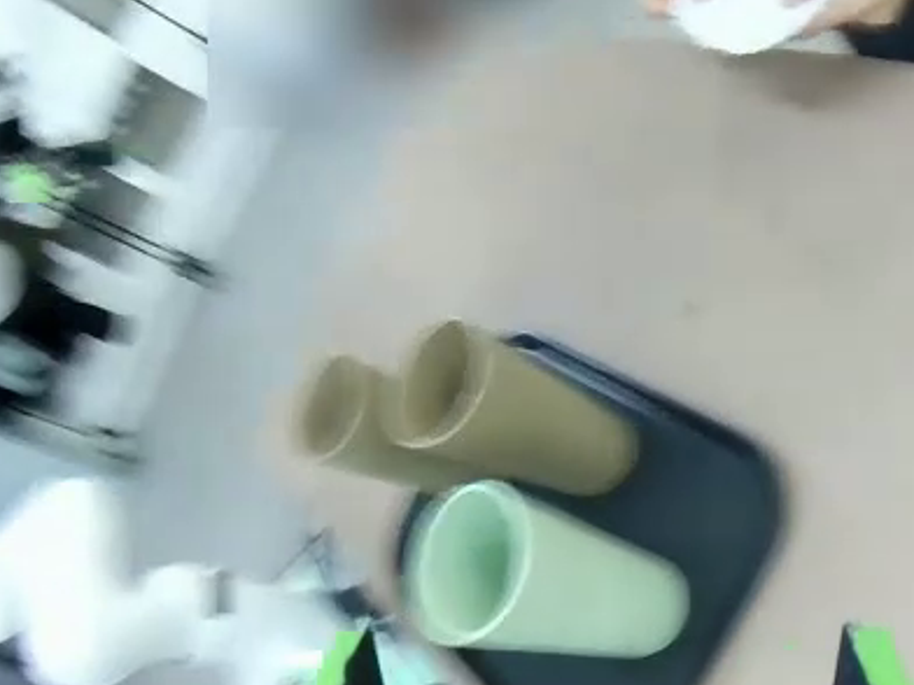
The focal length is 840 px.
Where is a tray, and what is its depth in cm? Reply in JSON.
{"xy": [695, 504], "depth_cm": 54.8}
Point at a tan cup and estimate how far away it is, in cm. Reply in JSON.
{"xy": [479, 406], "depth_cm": 48.4}
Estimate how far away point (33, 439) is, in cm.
349.7
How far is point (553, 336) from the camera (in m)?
0.698
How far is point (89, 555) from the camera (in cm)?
75.1
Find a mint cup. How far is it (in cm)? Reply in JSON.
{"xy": [537, 558], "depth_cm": 41.9}
